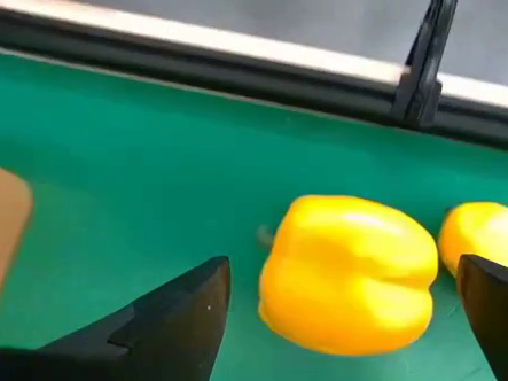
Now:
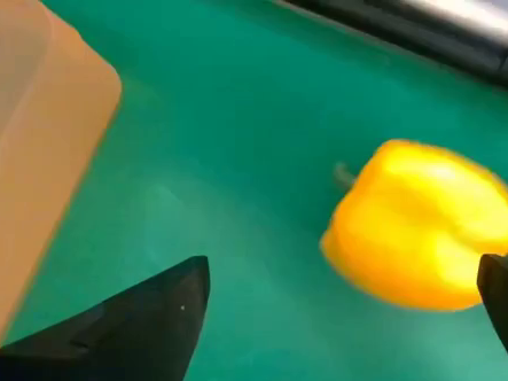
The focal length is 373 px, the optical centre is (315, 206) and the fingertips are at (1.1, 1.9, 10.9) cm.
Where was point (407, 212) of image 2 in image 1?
[328, 262]
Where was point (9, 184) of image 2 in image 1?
out of view
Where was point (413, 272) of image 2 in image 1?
[350, 319]
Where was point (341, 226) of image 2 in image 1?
[269, 287]
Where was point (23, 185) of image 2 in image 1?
out of view
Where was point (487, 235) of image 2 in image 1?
[411, 268]
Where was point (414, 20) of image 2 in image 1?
[300, 82]
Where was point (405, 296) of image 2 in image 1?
[349, 346]
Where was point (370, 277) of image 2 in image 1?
[309, 333]
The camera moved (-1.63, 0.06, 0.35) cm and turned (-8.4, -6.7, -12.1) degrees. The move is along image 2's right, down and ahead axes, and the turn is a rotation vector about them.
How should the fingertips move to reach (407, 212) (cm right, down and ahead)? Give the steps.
In image 1: (328, 262)
Lens distortion: small
With the camera's turn undone = (328, 262) rotated by (8.4, 6.7, 12.1) degrees = (365, 214)
Parallax in x = 365 - 407 = -42 px
Pixels from centre = 365 - 315 = 50 px
Depth = (focal length * move right - pixels from centre * move ahead) / parallax = (373 * (-1.63) - 50 * 0.35) / (-42) = (-607.99 - 17.5) / (-42) = -625.49 / (-42) = 14.9 cm
Right of the camera = (x - centre x) * depth / focal length = (407 - 315) * 14.9 / 373 = 3.7 cm
Down from the camera = (y - centre y) * depth / focal length = (212 - 206) * 14.9 / 373 = 0.2 cm
Offset = (right, down, depth) - fingertips = (3.7, 0.2, 14.9) - (1.1, 1.9, 10.9) = (2.6, -1.7, 4.0) cm
Is that point where the fingertips would close? no
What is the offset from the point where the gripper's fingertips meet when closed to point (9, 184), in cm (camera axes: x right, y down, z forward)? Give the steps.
In image 1: out of view, so can't triangulate
Depth by eye: about 18.2 cm
Right of the camera: about -15.2 cm
Down from the camera: about -1.1 cm
Offset = (right, down, depth) - fingertips = (-15.2, -1.1, 18.2) - (1.1, 1.9, 10.9) = (-16.3, -3.0, 7.3) cm
Is that point where the fingertips would close? no
